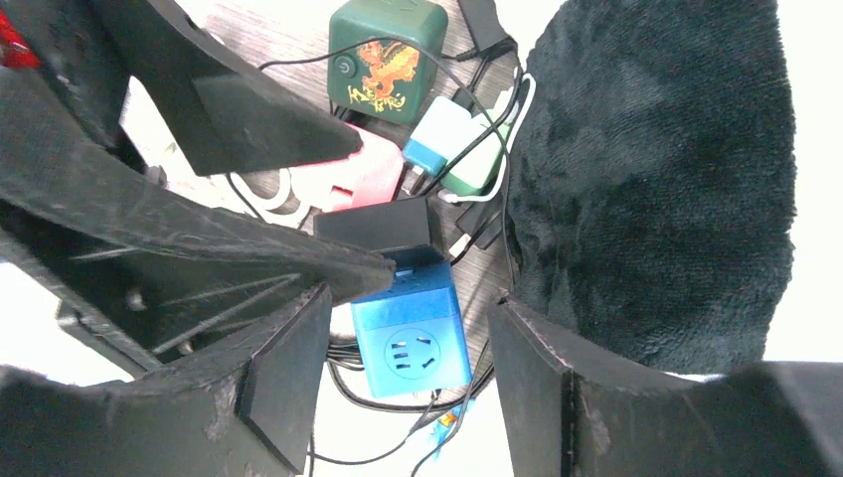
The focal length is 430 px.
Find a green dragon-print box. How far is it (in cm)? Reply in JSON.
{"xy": [382, 75], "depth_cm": 24.0}
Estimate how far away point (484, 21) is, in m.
0.270
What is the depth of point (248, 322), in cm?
13.6
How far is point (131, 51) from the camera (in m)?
0.147
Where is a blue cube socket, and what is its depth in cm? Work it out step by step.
Position in the image: (408, 318)
Endpoints: (398, 273), (421, 391)
Size in the image = sqrt((421 - 398)**2 + (391 - 273)**2) = 120 px
Real size ~ 7.0 cm
Distance from the camera = focal length * real size / size in the image = 430 * 7.0 / 120 = 25.1 cm
